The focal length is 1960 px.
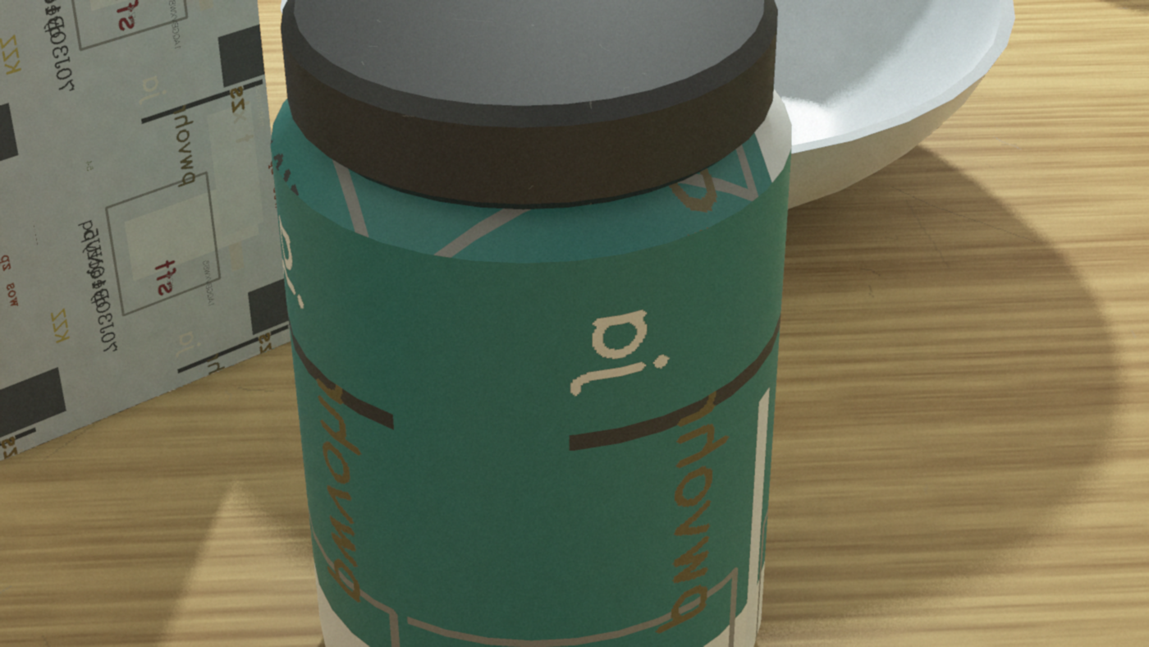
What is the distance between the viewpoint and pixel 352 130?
0.253 m

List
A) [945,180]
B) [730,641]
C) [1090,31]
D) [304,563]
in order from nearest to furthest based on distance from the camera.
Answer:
[730,641] < [304,563] < [945,180] < [1090,31]

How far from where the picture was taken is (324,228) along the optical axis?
10.30 inches

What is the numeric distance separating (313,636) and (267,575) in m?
0.018

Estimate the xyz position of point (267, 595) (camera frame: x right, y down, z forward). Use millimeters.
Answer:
(-54, 47, 341)

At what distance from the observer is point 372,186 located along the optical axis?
0.846 ft

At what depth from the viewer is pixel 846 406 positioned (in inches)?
15.20

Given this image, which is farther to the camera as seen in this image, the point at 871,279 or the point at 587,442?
the point at 871,279

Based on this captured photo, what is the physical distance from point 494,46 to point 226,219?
136 mm

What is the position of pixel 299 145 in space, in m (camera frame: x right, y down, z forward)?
(-0.038, -0.024, 0.270)

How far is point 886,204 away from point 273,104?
6.14 inches

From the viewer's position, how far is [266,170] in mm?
381

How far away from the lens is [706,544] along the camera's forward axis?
29.0cm

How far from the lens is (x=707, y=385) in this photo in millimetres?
273

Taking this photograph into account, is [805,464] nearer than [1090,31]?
Yes

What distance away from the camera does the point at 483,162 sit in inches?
9.69

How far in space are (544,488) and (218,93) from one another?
0.131 metres
